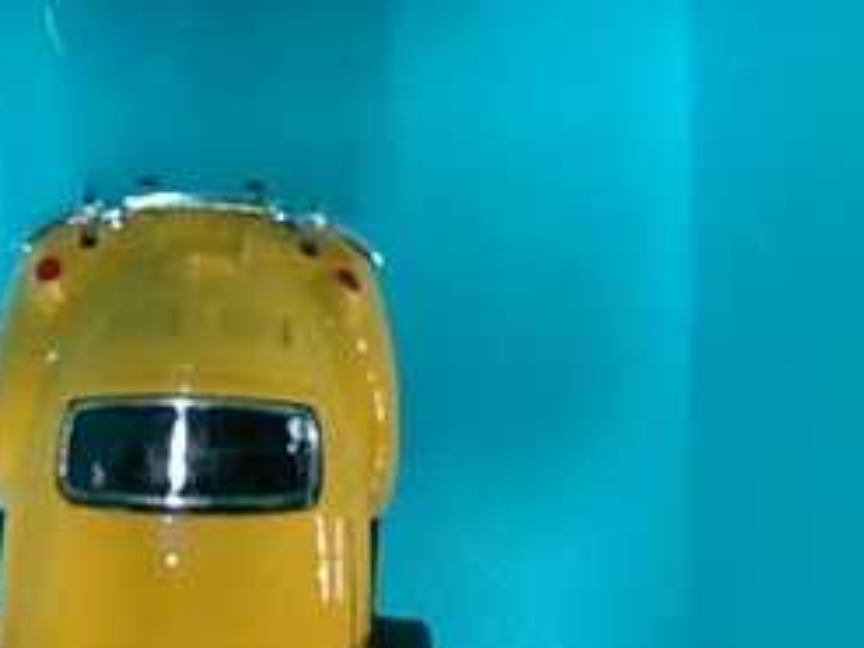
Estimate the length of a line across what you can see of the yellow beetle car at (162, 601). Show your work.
True size ≈ 3.8 cm
Edges: (2, 599), (369, 604)
Size in the image = √((369 - 2)² + (604 - 599)²) = 367 px
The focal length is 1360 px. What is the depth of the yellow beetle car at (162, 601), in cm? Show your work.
Distance from the camera = focal length × true size / size in the image = 1360 × 3.8 / 367 = 14.1 cm
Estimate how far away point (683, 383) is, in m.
0.24
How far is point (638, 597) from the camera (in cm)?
24.4
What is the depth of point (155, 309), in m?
0.14
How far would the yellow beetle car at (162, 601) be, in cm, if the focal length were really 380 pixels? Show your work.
Distance from the camera = focal length × true size / size in the image = 380 × 3.8 / 367 = 3.9 cm
